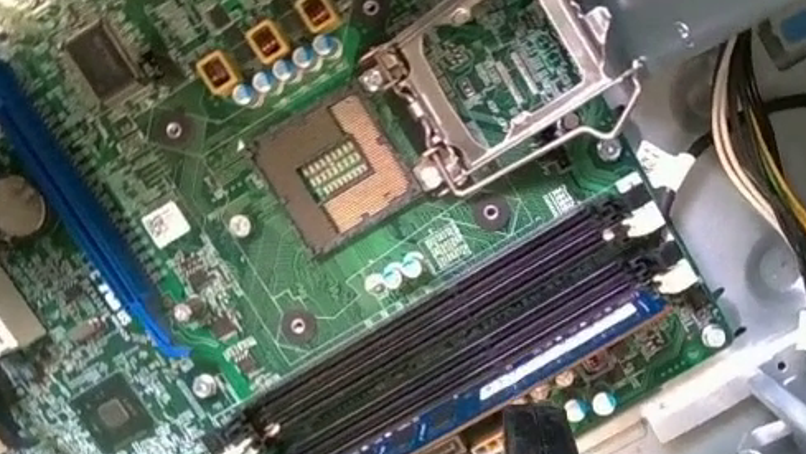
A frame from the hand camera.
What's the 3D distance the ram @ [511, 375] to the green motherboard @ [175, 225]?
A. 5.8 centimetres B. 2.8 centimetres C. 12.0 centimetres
C
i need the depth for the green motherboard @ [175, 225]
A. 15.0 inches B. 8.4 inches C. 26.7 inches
B
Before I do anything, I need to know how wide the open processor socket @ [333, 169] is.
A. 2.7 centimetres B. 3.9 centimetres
B
